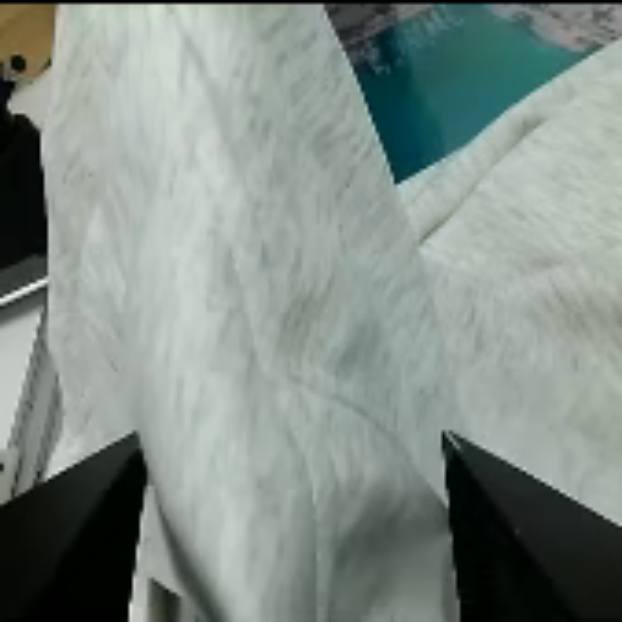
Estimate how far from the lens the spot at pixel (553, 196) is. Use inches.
16.3 in.
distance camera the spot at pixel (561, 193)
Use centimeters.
41.4 cm.
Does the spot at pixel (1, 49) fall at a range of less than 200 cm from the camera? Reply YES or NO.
YES.
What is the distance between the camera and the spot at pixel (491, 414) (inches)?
13.3 in.
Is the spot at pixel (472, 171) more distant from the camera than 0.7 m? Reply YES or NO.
NO.
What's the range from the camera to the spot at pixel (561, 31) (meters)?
0.553 m.
